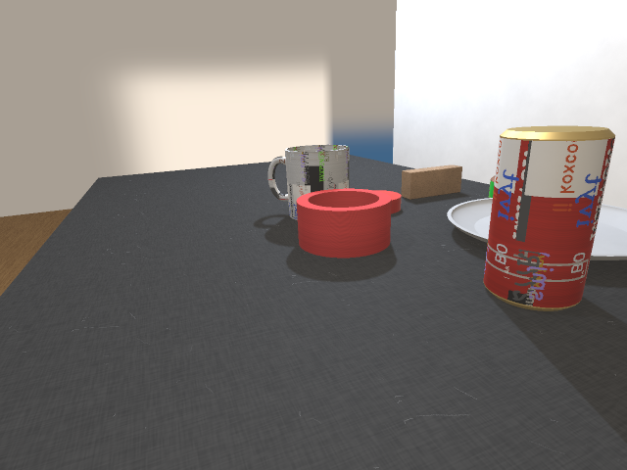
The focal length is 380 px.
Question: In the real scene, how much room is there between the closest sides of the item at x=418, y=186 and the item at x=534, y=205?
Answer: ~277 mm

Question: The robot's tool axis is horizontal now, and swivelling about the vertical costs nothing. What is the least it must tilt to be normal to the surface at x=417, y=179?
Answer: ~0 deg

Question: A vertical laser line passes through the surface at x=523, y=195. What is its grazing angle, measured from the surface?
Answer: ~0 deg

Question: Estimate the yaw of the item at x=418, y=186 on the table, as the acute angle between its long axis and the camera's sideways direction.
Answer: ~22 deg

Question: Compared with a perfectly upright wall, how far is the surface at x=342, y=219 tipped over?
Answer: ~0 deg

